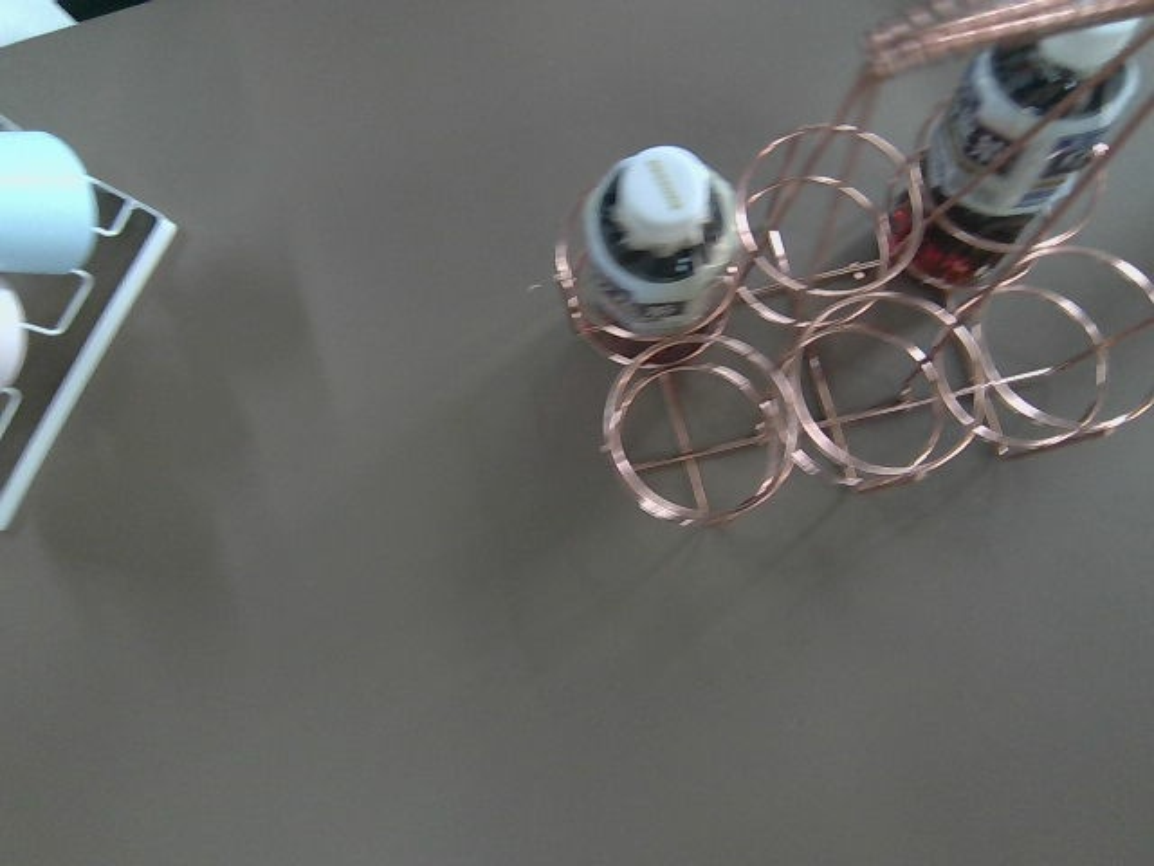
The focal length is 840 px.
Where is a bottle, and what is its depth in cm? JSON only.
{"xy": [659, 215], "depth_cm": 36.2}
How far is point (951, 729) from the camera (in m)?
0.477
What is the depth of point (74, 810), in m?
0.525
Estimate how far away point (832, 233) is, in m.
0.518
